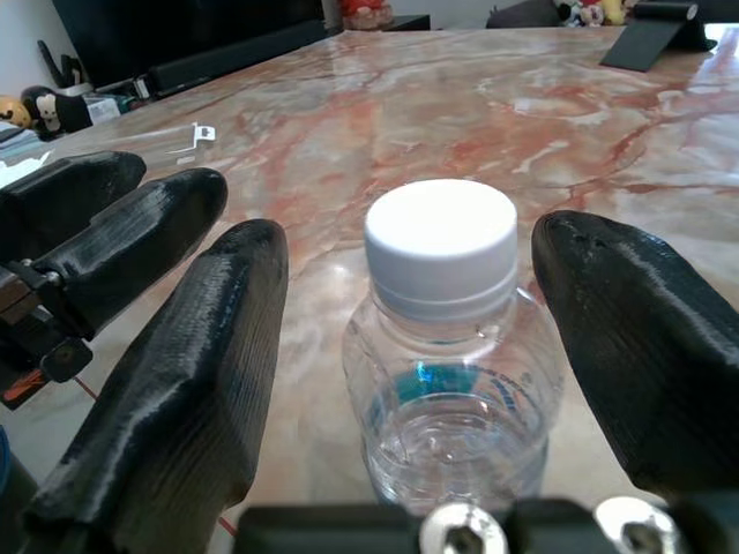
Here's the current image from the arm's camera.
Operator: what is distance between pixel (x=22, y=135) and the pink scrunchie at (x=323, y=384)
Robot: I can't find the pink scrunchie in this picture.
Operator: Give the pixel coordinates of the bottle.
Robot: (x=445, y=359)
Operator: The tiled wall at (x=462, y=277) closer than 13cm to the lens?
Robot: I can't tell, because I don't see any tiled wall.
